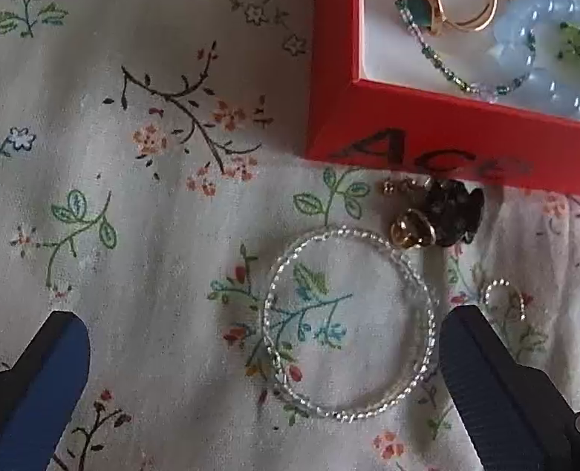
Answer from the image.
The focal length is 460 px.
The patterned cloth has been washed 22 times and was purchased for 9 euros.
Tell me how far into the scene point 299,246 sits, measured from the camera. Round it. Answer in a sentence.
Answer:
It's 18 cm away.
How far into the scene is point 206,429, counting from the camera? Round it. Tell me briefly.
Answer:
About 16 cm.
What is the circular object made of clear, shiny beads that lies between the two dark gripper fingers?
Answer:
It is a beaded bracelet.
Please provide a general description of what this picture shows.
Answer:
The picture shows several pieces of jewellery on a pale cloth with a floral pattern, some of them inside a box, with two dark gripper fingers at the lower edges.
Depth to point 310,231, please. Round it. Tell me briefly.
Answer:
Roughly 18 cm from the viewpoint.
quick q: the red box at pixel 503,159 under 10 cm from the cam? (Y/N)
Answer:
N.
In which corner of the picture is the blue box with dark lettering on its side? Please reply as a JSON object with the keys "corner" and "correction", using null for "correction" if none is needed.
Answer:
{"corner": "upper right", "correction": "The box is red, not blue."}
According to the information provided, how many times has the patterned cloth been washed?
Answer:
The patterned cloth has been washed 22 times.
